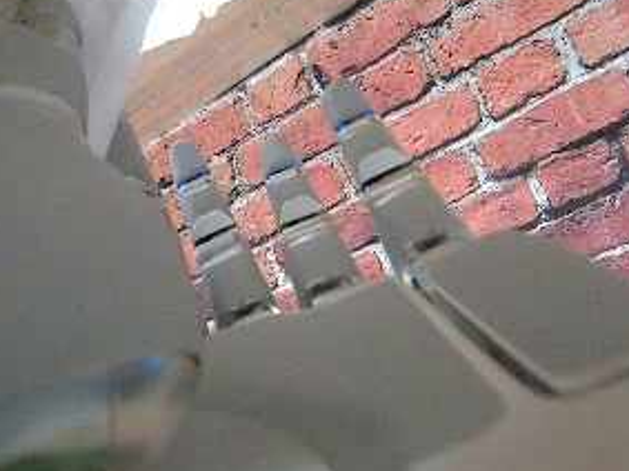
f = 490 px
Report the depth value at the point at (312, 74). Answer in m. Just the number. 0.697
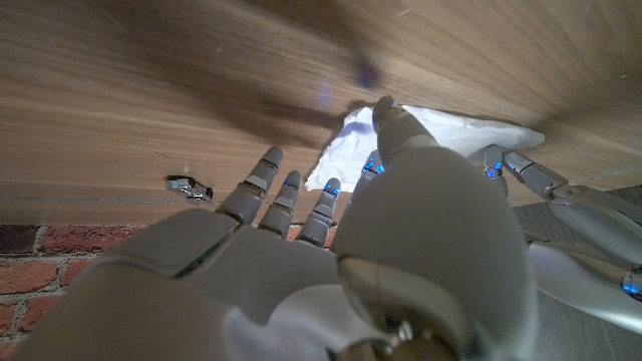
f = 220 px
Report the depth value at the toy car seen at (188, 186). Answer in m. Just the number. 0.266
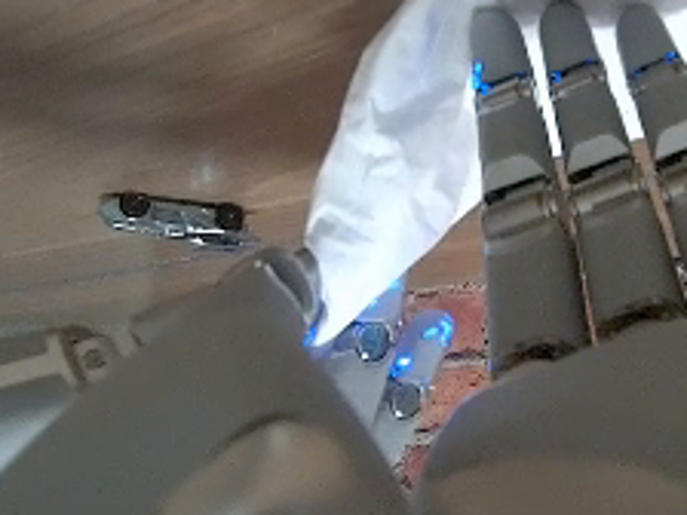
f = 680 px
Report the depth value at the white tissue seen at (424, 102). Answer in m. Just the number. 0.160
